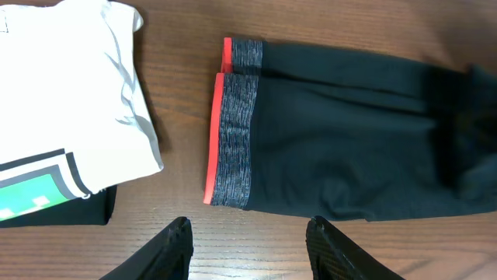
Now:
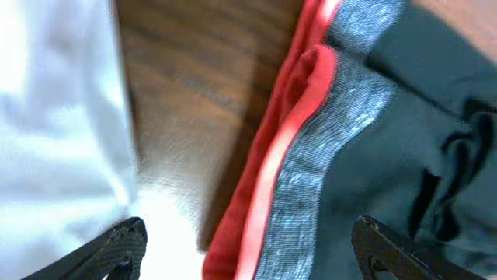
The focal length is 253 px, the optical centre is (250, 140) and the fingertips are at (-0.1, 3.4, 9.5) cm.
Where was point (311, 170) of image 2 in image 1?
[239, 127]
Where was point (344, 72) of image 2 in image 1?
[228, 78]
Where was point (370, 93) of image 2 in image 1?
[246, 83]
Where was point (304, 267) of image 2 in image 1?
[246, 173]
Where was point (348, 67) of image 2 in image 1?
[231, 76]
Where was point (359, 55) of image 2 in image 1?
[255, 72]
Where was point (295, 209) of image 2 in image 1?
[233, 145]
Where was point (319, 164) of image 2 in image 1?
[243, 124]
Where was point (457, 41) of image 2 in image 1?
[323, 51]
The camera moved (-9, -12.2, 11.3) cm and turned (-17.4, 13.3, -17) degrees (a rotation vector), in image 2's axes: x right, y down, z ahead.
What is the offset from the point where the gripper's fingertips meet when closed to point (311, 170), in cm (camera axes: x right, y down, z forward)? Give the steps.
In image 1: (239, 127)
Lens distortion: small
Corrected for the turn = (239, 127) rotated by (17.4, -13.3, 17) degrees = (193, 33)
Shift in y = 33 − 170 = -137 px
Pixels from centre = 33 − 140 = -107 px
Depth = (focal length × move down − pixels from centre × move ahead) / shift = (253 × (-12.2) − (-107) × 11.3) / (-137) = (-3086.6 − (-1209.1)) / (-137) = -1877.5 / (-137) = 13.7 cm
Right of the camera = (x − centre x) × depth / focal length = (311 − 250) × 13.7 / 253 = 3.3 cm
Down from the camera = (y − centre y) × depth / focal length = (170 − 140) × 13.7 / 253 = 1.6 cm
From the fingertips = (right, down, depth) − fingertips = (3.3, 1.6, 13.7) − (-0.1, 3.4, 9.5) = (3.4, -1.8, 4.2) cm
Between the fingers? no
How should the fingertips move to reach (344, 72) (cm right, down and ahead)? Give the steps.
In image 1: (228, 78)
Lens distortion: small
Corrected for the turn = (228, 78) rotated by (17.4, -13.3, 17) degrees = (195, -32)
Shift in x = 195 − 344 = -149 px
Pixels from centre = 195 − 250 = -55 px
Depth = (focal length × move right − pixels from centre × move ahead) / shift = (253 × (-9) − (-55) × 11.3) / (-149) = (-2277 − (-621.5)) / (-149) = -1655.5 / (-149) = 11.1 cm
Right of the camera = (x − centre x) × depth / focal length = (344 − 250) × 11.1 / 253 = 4.1 cm
Down from the camera = (y − centre y) × depth / focal length = (72 − 140) × 11.1 / 253 = -3.0 cm
From the fingertips = (right, down, depth) − fingertips = (4.1, -3.0, 11.1) − (-0.1, 3.4, 9.5) = (4.2, -6.4, 1.6) cm
Between the fingers? no
